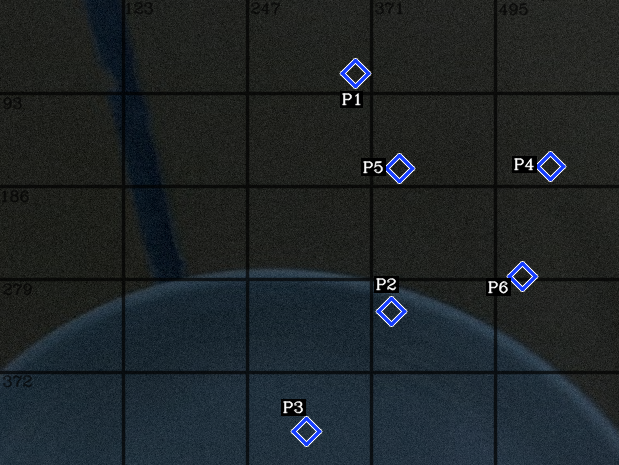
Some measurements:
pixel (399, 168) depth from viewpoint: 7.7 inches
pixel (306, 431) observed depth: 7.7 inches
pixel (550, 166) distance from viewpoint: 7.7 inches
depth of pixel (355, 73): 7.7 inches
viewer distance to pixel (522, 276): 7.7 inches
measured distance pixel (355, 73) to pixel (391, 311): 2.5 inches
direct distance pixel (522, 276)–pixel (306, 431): 2.7 inches
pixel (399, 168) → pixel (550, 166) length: 1.5 inches
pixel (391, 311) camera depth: 6.9 inches
